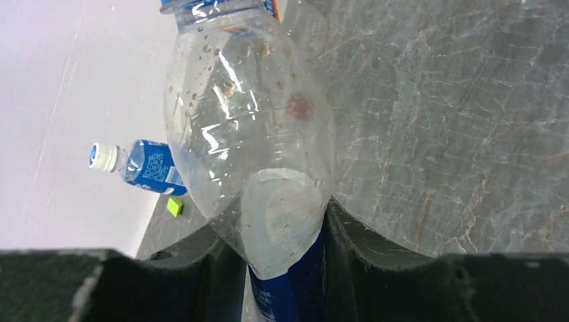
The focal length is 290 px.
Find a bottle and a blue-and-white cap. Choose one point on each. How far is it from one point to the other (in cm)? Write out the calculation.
Bottle: at (141, 162), depth: about 33.9 cm
Blue-and-white cap: at (103, 157), depth: about 32.1 cm
Difference across the image: about 3.4 cm
Depth difference = 33.9 - 32.1 = 1.8 cm
Straight-line distance = sqrt(difference across the image^2 + depth difference^2) = sqrt(3.4^2 + 1.8^2) = 3.8 cm
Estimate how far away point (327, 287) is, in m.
0.11
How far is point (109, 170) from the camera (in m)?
0.33
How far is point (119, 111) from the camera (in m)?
0.59
